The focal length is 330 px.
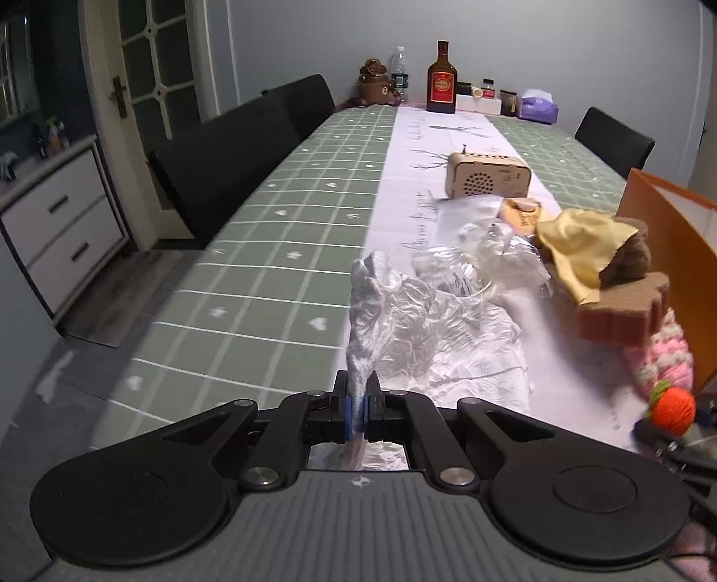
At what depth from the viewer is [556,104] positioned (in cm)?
95.9

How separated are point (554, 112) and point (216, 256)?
1195mm

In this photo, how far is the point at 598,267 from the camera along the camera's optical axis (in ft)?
0.801

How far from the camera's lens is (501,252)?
265 mm

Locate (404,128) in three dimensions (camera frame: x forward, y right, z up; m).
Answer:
(0.776, 0.115, 0.437)

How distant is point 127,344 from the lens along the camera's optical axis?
121.7 cm

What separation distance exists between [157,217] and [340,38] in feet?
4.838

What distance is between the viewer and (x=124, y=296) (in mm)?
1441

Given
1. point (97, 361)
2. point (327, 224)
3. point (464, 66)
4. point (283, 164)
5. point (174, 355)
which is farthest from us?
point (97, 361)

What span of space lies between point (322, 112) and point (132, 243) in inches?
60.19

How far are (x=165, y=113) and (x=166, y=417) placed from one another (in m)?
1.677

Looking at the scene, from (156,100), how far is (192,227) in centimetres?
145.5

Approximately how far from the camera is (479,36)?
855 mm

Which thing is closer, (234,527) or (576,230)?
(234,527)

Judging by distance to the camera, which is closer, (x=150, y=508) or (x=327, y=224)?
(x=150, y=508)

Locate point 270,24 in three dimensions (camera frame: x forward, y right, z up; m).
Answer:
(0.904, -0.334, 1.026)

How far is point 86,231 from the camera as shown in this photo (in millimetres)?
1320

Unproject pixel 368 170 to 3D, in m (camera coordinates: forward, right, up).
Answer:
(0.552, 0.015, 0.222)

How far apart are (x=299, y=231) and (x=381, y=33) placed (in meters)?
0.997

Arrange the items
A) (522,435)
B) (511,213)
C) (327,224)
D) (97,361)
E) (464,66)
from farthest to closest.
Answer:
(97,361) → (464,66) → (327,224) → (511,213) → (522,435)

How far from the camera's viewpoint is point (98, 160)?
4.233 ft

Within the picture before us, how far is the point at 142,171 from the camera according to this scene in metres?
1.521

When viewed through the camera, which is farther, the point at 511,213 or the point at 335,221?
the point at 335,221
